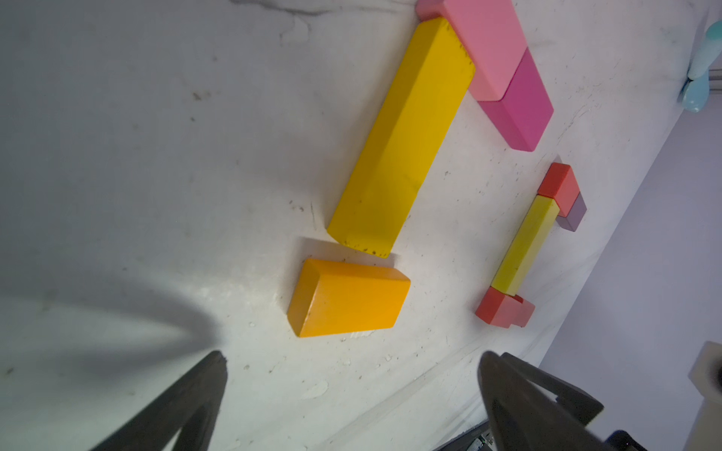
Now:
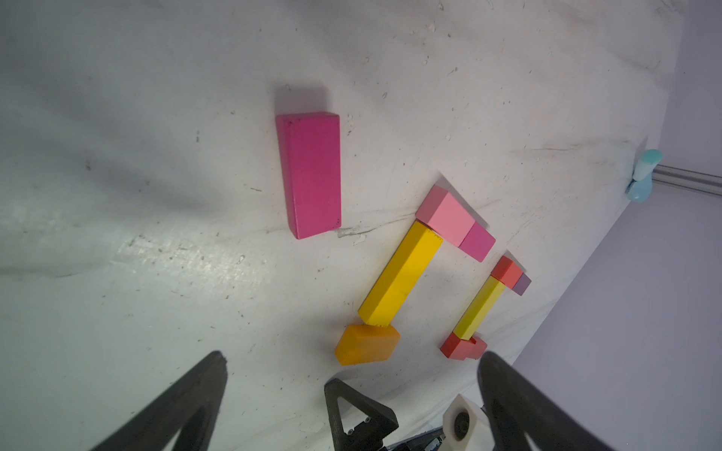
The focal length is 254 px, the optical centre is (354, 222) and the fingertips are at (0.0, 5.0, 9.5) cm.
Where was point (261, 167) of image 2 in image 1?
out of view
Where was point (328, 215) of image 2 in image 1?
out of view
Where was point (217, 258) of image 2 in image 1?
out of view
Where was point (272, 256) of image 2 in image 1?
out of view
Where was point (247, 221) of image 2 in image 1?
out of view
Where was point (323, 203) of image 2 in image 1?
out of view
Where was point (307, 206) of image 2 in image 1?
out of view
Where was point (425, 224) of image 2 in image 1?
[441, 15]
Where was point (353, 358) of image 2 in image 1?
[324, 324]
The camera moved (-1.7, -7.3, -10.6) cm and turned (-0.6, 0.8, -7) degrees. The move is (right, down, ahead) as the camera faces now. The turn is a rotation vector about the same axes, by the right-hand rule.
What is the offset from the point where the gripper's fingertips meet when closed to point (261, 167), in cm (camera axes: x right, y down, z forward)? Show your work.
Same point in image 1: out of view, so can't triangulate
Estimated depth ≈ 13.1 cm
Right of the camera ≈ -4.8 cm
Down from the camera ≈ -2.6 cm
Offset = (right, down, depth) − fingertips = (-4.8, -2.6, 13.1) − (0.0, 5.0, 9.5) = (-4.8, -7.6, 3.6) cm
If I closed now, would that point be between the fingertips? no
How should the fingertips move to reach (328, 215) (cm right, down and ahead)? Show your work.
Same point in image 1: out of view, so can't triangulate
Estimated depth ≈ 14.5 cm
Right of the camera = (x − centre x) × depth / focal length = (328 − 354) × 14.5 / 254 = -1.5 cm
Down from the camera = (y − centre y) × depth / focal length = (215 − 222) × 14.5 / 254 = -0.4 cm
Offset = (right, down, depth) − fingertips = (-1.5, -0.4, 14.5) − (0.0, 5.0, 9.5) = (-1.5, -5.4, 5.0) cm
If I closed now, would that point be between the fingertips? no
